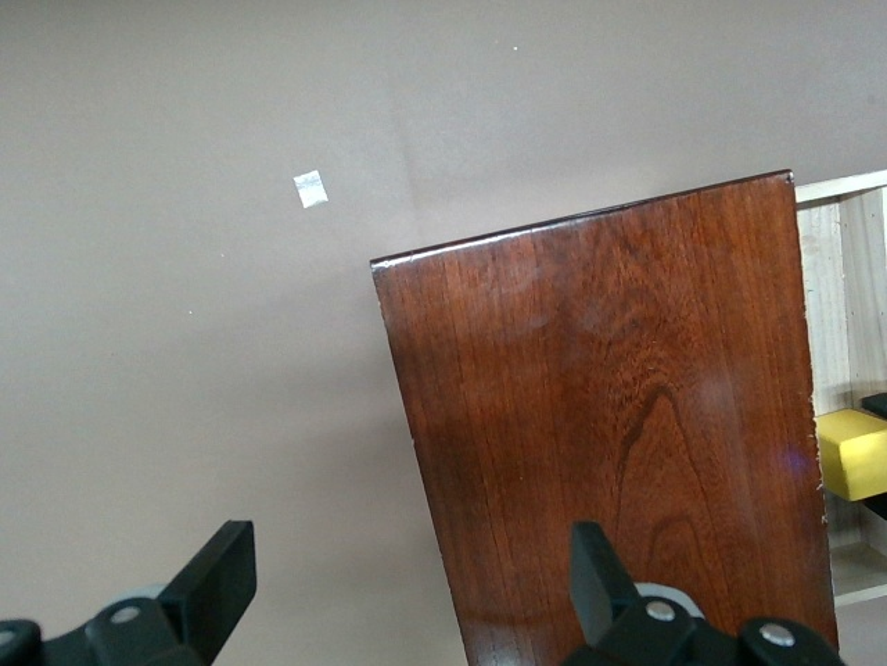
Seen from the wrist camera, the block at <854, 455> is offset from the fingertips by 311 mm to the right.
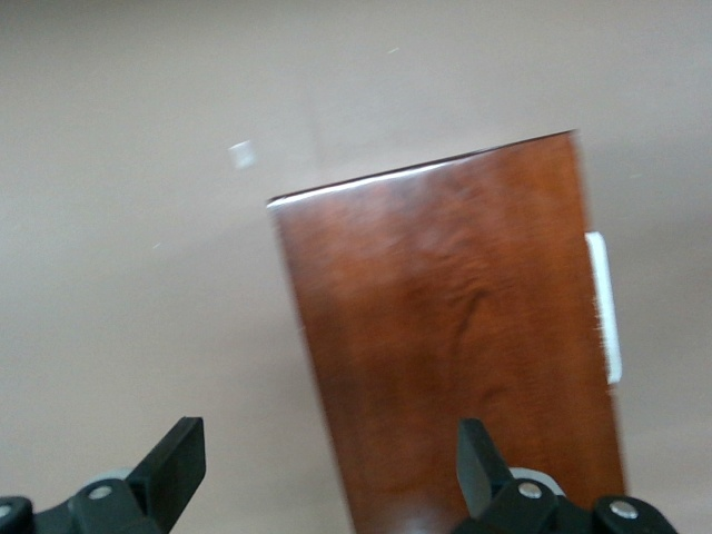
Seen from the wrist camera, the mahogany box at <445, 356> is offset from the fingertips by 85 mm to the right.
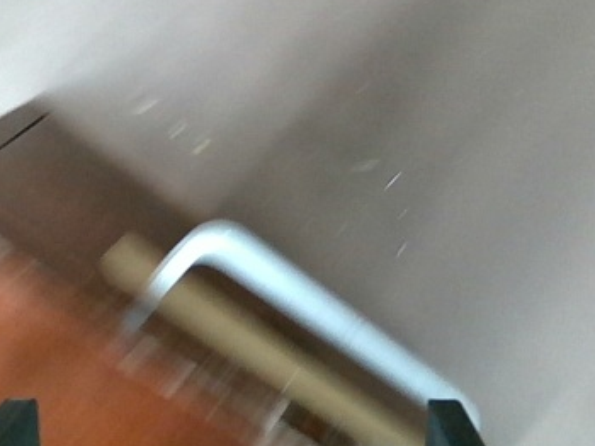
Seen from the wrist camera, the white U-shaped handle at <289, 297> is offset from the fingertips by 15 mm to the right.
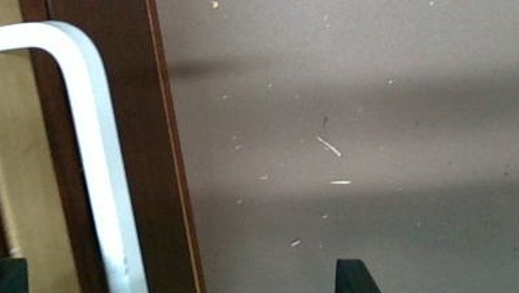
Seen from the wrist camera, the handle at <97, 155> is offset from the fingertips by 25 mm to the left.
